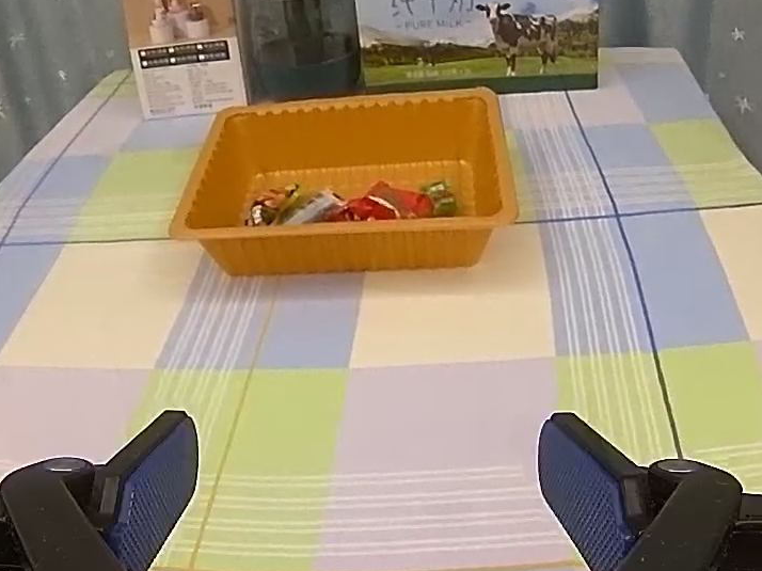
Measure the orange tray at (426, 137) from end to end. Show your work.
Actual span ≈ 27.2 cm
Edge pixels: (182, 195), (511, 175)
Span in the image = √((511 - 182)² + (195 - 175)²) = 330 px
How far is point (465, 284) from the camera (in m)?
0.629
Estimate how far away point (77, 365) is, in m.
0.588
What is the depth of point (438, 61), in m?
0.892
